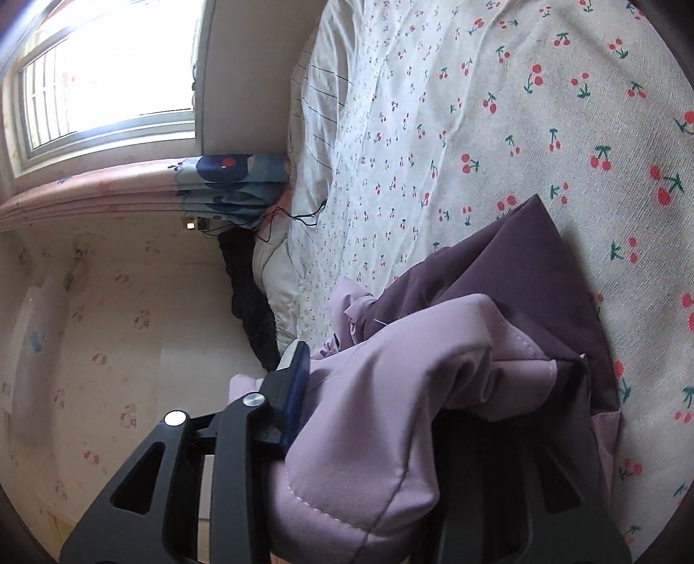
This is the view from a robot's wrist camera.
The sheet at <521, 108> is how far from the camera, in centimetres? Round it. 11 cm, roughly.
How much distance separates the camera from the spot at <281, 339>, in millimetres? It's about 1043 mm away.
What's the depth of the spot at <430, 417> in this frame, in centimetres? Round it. Depth: 6 cm.
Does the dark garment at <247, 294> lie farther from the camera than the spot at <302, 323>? yes
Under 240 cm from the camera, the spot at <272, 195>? yes
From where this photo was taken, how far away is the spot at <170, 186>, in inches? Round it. It's 33 in away.
